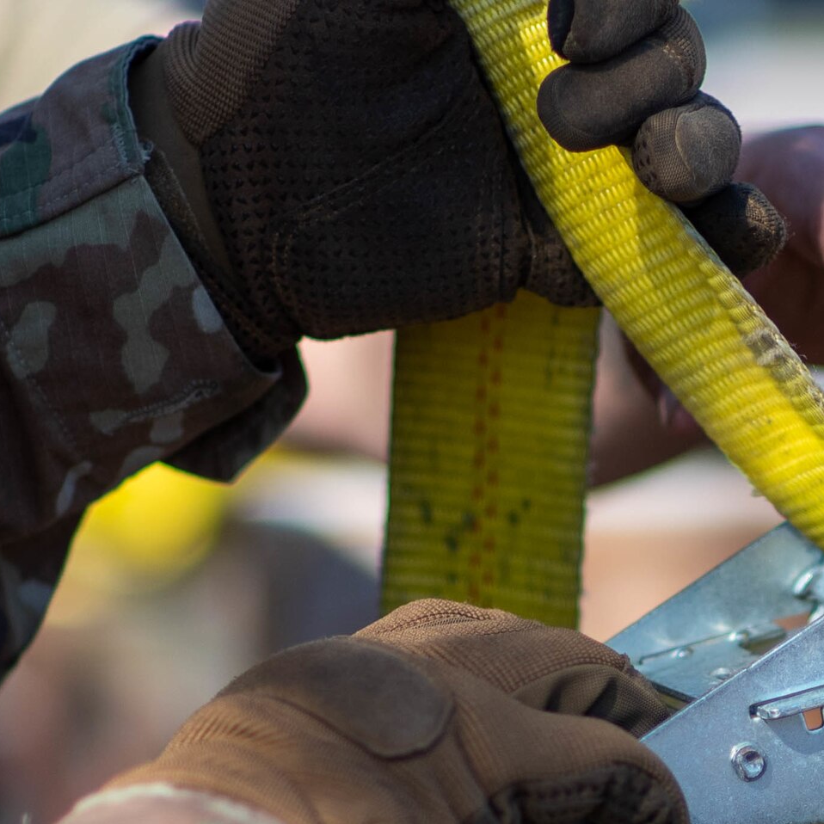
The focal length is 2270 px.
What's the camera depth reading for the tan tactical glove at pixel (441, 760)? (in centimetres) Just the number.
52.4
